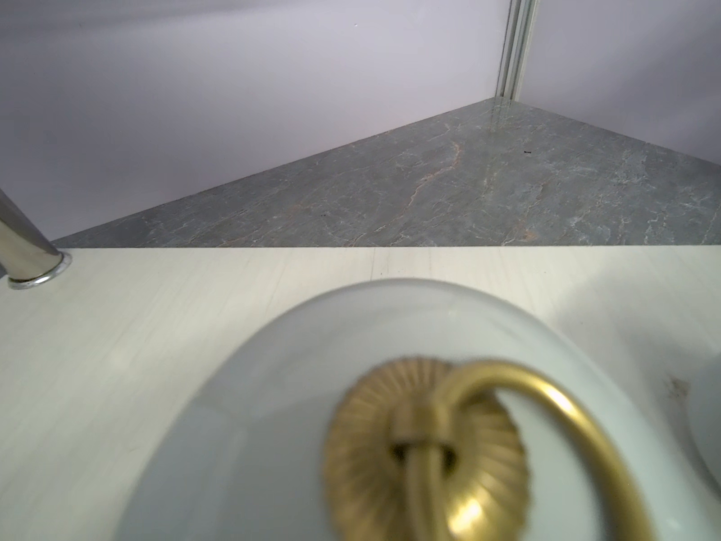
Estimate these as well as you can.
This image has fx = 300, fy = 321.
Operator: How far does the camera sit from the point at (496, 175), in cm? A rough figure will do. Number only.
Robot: 37
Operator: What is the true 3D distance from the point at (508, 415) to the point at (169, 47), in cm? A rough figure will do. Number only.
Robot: 45
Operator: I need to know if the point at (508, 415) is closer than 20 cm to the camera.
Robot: Yes.
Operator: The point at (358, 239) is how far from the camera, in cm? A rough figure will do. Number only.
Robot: 31
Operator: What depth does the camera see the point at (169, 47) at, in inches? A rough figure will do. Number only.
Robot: 14
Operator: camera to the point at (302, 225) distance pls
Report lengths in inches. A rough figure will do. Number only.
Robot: 13
